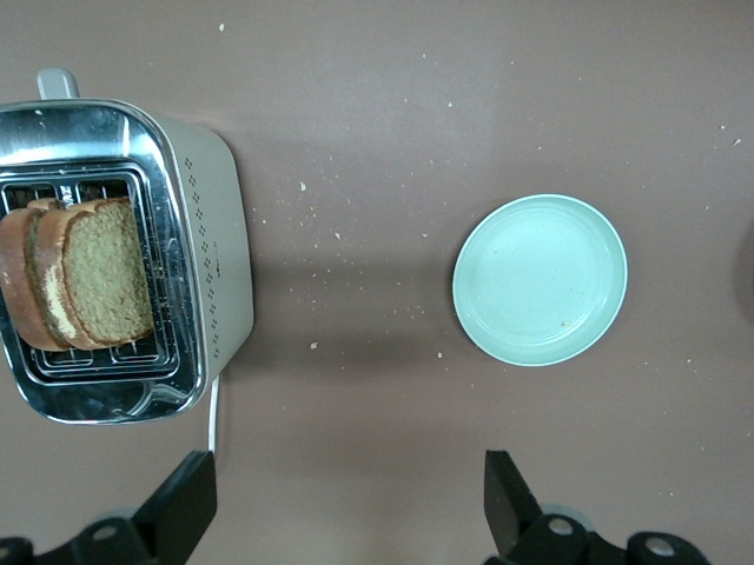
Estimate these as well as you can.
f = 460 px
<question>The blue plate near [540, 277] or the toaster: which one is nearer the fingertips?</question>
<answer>the toaster</answer>
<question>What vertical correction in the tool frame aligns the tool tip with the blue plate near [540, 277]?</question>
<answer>up 4.2 cm</answer>
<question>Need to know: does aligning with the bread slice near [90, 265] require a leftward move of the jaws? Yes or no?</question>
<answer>yes</answer>
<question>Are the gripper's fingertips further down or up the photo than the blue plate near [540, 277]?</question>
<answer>down</answer>
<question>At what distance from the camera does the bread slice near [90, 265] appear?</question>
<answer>31.0 cm</answer>
